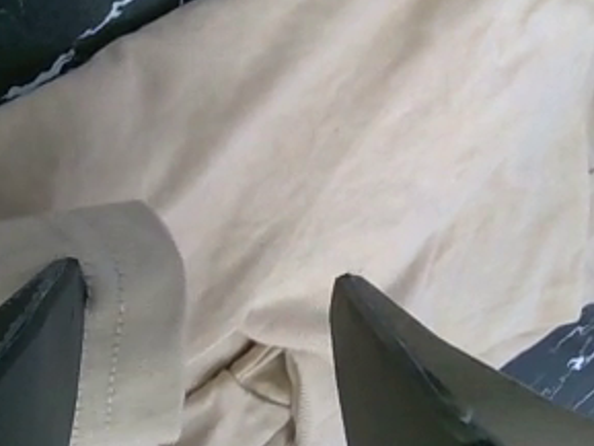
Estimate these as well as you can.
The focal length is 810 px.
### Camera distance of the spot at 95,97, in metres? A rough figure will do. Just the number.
0.18

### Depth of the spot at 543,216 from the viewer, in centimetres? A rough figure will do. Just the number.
35

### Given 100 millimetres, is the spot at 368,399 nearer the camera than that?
nope

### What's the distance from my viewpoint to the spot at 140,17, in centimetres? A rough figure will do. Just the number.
19

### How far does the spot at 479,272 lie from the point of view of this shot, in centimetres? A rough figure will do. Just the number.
33

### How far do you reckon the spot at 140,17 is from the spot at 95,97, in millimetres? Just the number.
24

